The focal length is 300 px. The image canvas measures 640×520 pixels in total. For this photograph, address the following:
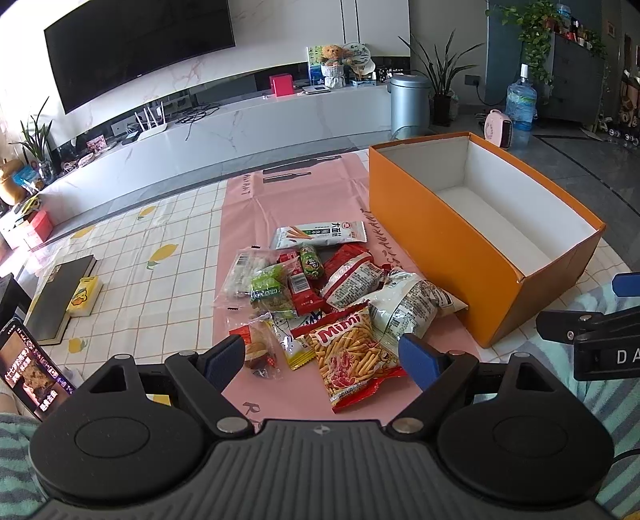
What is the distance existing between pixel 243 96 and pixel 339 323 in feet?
6.210

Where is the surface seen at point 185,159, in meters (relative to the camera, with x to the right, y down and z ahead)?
(-0.814, -0.653, 1.583)

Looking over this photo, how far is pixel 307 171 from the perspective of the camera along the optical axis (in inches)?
23.61

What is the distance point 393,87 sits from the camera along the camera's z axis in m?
1.483

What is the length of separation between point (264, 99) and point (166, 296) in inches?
63.56

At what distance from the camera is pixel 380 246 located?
0.417 m

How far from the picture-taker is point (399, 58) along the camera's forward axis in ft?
5.439

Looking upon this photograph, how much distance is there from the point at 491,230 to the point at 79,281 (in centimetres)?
71.5

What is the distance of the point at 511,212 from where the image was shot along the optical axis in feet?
1.393

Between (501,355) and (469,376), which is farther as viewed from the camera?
(501,355)

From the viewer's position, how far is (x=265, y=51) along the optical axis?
1.468 meters

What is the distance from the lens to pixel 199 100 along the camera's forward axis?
1.607m

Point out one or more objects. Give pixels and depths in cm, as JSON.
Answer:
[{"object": "white stick pack", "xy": [320, 234], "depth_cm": 43.4}, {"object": "tabletop", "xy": [168, 240], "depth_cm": 48.7}, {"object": "white bag", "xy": [408, 308], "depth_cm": 27.7}, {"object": "orange box", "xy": [432, 236], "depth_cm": 33.3}, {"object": "red packet", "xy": [302, 288], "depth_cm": 33.3}, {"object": "green roll", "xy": [311, 262], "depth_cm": 35.5}]

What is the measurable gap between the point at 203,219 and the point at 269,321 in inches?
11.21

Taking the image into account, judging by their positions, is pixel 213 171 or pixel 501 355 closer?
pixel 501 355

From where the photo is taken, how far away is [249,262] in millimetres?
402

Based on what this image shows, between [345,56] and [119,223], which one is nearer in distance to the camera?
[119,223]

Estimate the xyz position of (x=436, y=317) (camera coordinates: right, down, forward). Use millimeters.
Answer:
(124, 53, 303)
